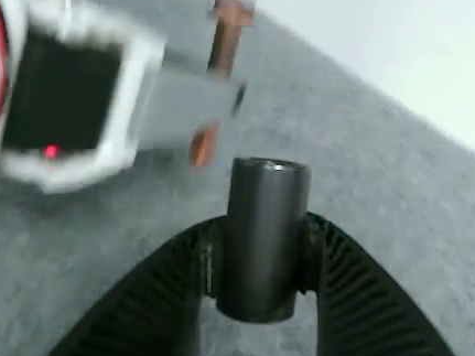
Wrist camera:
Side to side, the width of the black sleeve at (260, 230) is about 1.9 cm.
Taking its longest dimension, the black sleeve at (260, 230) measures about 3.8 cm.
